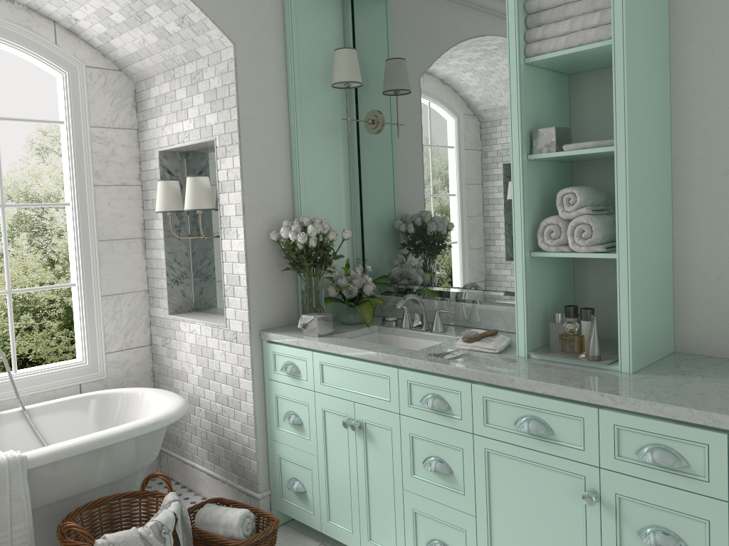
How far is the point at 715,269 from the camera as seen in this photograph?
2.56m

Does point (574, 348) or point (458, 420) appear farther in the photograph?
point (574, 348)

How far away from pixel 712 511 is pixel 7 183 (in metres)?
8.81

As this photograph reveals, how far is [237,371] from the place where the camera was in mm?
3667

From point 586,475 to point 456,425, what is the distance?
1.88 ft

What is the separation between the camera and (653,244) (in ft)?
8.28

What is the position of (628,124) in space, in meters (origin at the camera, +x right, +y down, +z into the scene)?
(0.98, -0.45, 2.34)

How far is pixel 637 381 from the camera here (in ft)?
7.51

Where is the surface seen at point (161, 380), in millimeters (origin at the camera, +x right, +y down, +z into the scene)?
(-1406, 929, 4362)

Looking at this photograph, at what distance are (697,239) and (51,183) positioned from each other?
844cm

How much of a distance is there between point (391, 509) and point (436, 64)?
232cm

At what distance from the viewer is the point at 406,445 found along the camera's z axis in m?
2.85

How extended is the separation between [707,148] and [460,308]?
1.46 m

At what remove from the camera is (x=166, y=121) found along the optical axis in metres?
4.05

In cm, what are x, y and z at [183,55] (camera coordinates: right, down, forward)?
(-108, -114, 376)

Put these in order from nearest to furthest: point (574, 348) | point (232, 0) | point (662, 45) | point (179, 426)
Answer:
point (662, 45)
point (232, 0)
point (179, 426)
point (574, 348)

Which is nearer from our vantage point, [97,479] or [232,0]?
[97,479]

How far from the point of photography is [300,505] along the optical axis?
137 inches

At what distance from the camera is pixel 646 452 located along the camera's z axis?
2069 millimetres

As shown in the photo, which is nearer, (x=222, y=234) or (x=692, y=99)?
(x=692, y=99)

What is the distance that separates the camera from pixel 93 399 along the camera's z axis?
3.83 m

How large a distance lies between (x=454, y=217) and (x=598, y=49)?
1239 millimetres

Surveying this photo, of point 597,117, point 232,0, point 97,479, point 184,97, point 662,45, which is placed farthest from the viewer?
point 184,97
